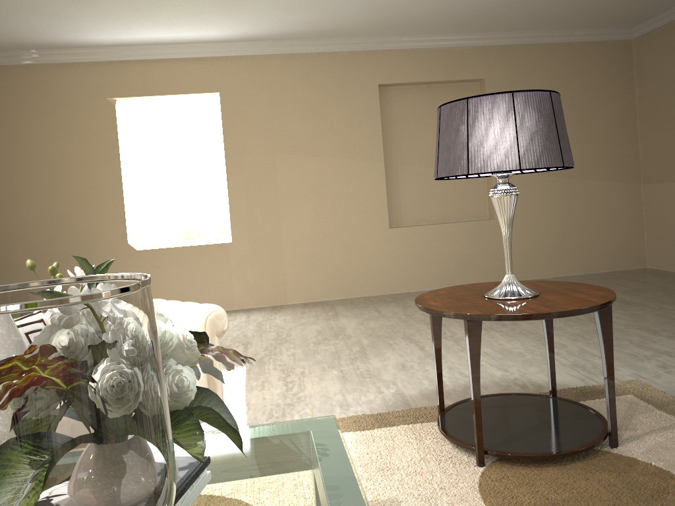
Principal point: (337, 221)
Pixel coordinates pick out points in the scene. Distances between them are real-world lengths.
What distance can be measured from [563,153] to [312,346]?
7.29 feet

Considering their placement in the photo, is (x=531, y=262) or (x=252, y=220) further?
(x=531, y=262)

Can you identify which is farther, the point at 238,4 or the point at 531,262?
the point at 531,262

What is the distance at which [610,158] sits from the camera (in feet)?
18.7

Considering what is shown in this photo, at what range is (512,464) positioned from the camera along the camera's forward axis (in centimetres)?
184

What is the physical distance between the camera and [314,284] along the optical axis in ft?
17.5

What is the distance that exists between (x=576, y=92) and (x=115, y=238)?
14.8 feet

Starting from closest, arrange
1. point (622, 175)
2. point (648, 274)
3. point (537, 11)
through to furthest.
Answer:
point (537, 11) < point (648, 274) < point (622, 175)

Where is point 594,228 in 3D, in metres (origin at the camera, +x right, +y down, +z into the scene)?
(2.51, 0.07, 5.69)

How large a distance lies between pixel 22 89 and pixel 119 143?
2.95 feet

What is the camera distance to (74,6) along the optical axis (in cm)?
403

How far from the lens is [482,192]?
18.6 feet

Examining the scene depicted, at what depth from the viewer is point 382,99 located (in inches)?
218

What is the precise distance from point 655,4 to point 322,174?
127 inches

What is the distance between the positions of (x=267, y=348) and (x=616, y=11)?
4.16 metres

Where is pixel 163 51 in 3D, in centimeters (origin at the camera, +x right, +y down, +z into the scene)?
(-152, -149, 508)

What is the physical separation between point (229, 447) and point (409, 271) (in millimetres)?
2975

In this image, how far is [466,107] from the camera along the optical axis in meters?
1.89

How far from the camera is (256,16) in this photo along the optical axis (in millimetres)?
4528

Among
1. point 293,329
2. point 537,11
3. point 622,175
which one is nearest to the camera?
point 293,329

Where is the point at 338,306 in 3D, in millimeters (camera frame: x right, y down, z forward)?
(8, 725, 4978)

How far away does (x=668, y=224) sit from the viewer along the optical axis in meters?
5.44
